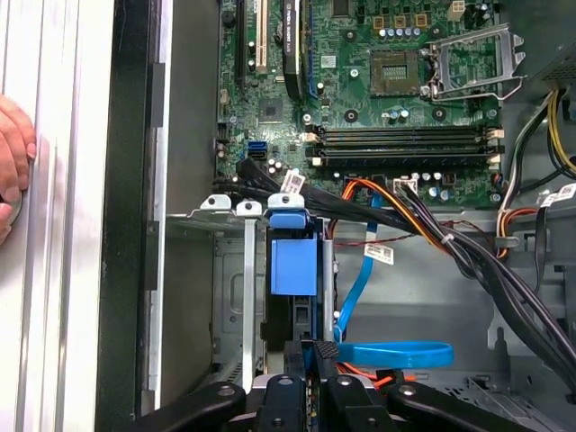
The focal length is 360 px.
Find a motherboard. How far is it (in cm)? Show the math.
Pixel: (335, 94)
Edge pixels: (219, 104), (499, 104)
Size in pixels = 499 - 219 = 280 px
Real size ~ 24.6 cm
Depth = focal length * real size / size in pixels = 360 * 24.6 / 280 = 31.6 cm
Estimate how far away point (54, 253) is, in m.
0.355
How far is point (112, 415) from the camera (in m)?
0.155
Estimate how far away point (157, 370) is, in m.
0.163
